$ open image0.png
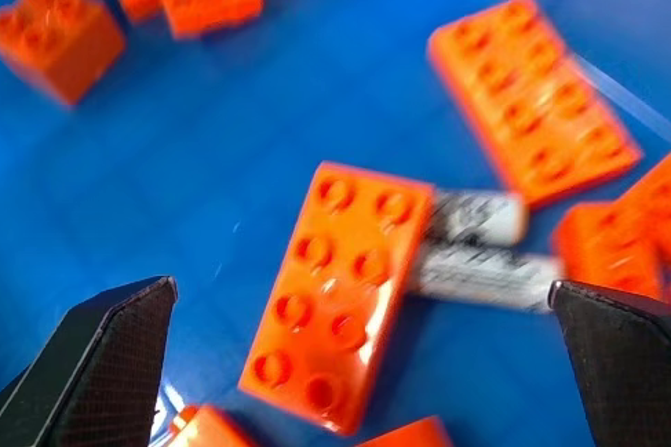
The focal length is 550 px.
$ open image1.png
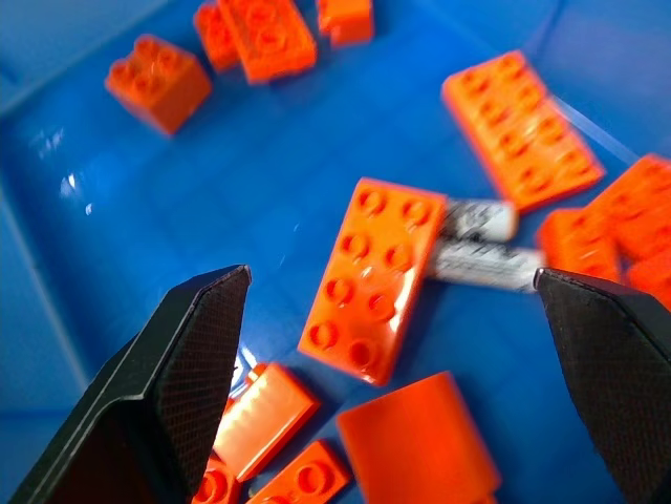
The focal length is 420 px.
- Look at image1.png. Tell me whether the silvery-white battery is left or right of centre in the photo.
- right
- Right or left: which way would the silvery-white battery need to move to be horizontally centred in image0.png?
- left
